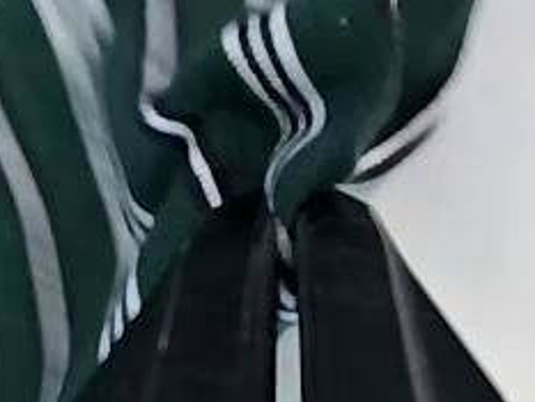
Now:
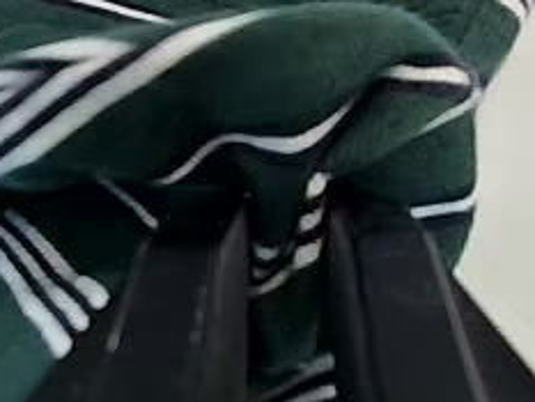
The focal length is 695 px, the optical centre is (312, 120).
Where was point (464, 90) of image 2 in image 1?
moved
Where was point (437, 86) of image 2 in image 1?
moved
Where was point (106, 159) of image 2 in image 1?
on the gripper
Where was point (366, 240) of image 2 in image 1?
on the gripper
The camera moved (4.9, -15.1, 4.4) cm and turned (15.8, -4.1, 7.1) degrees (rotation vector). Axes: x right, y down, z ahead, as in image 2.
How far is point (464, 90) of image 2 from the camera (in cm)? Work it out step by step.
Match in image 1: it moved, so can't triangulate
Depth ≈ 9.2 cm
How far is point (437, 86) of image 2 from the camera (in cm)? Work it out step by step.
Match in image 1: it moved, so can't triangulate
Depth ≈ 8.8 cm
